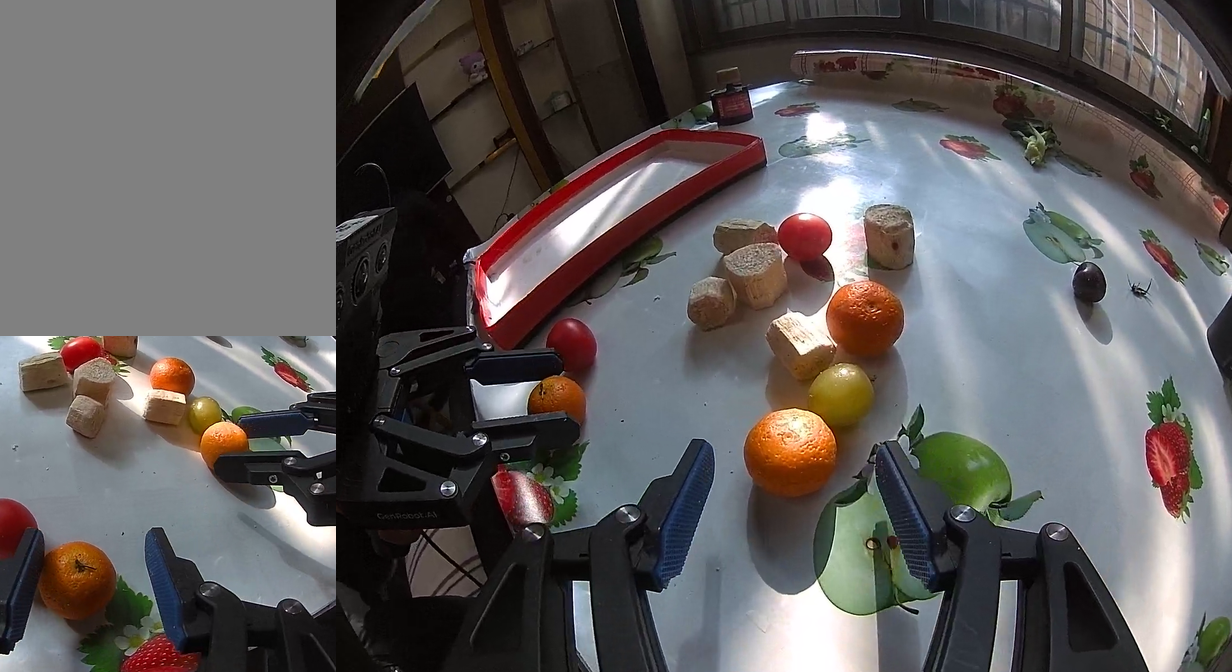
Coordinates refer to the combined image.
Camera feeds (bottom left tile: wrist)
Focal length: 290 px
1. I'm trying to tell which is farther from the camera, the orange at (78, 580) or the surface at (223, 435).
The surface at (223, 435) is further away.
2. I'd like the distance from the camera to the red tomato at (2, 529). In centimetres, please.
The red tomato at (2, 529) sits about 10.9 cm away.
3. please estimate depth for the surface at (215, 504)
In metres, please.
I'd say 0.187 m.
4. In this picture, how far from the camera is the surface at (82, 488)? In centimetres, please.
Its depth is about 16.1 cm.
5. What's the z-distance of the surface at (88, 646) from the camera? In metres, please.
Somewhere near 0.119 m.
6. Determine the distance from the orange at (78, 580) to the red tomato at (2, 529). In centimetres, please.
~4.0 cm
